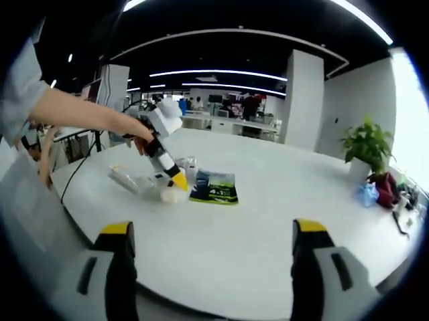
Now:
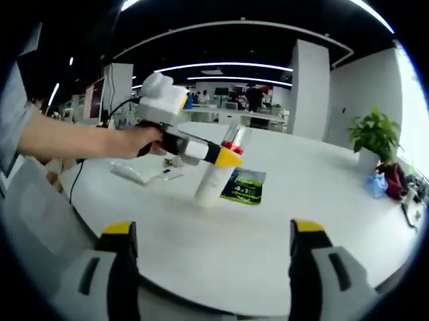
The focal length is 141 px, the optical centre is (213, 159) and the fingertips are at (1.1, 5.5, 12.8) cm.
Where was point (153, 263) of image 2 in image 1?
[145, 264]
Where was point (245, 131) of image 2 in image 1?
[237, 139]
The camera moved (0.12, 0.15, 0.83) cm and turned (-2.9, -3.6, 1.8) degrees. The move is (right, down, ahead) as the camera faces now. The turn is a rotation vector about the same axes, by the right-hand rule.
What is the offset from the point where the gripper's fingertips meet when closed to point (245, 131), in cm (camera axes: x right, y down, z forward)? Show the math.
Same point in image 1: (237, 139)
Lens distortion: small
Corrected for the turn = (237, 139) rotated by (2.9, 3.6, -1.8) degrees = (246, 130)
Shift in x = 246 − 245 = 1 px, too small to triangulate
Estimated depth ≈ 23.9 cm
Right of the camera ≈ 5.7 cm
Down from the camera ≈ -5.0 cm
From the fingertips = (right, down, depth) − fingertips = (5.7, -5.0, 23.9) − (1.1, 5.5, 12.8) = (4.6, -10.5, 11.1) cm
Between the fingers? no
